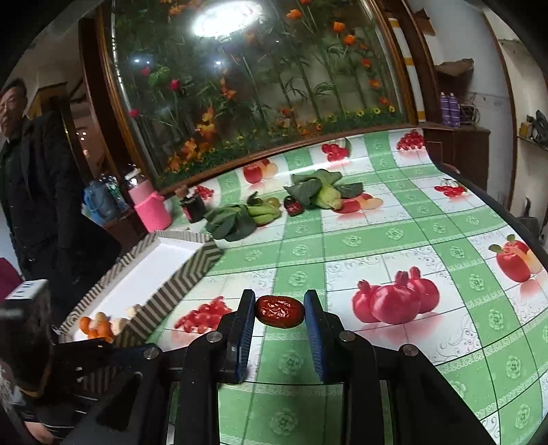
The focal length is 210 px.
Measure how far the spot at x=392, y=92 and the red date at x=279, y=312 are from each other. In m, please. 1.418 metres
